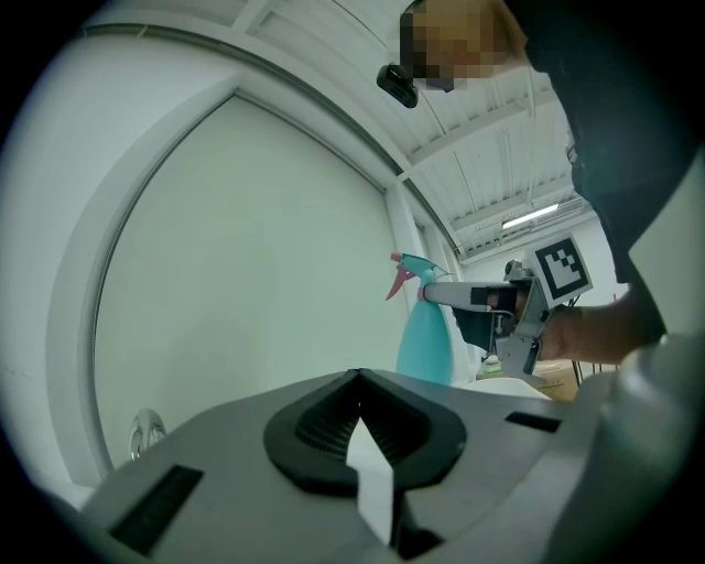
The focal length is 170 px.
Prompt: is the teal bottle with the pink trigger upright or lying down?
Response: It's upright.

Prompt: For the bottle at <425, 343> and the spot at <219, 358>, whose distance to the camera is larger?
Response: The spot at <219, 358>.

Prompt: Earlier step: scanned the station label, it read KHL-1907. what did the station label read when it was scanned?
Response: The station label read KHL-1907.

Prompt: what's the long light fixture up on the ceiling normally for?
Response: It's for lighting up the room.

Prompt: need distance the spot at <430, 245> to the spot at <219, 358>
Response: Approximately 2494 mm.

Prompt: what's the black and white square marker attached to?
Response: the other handheld gripper

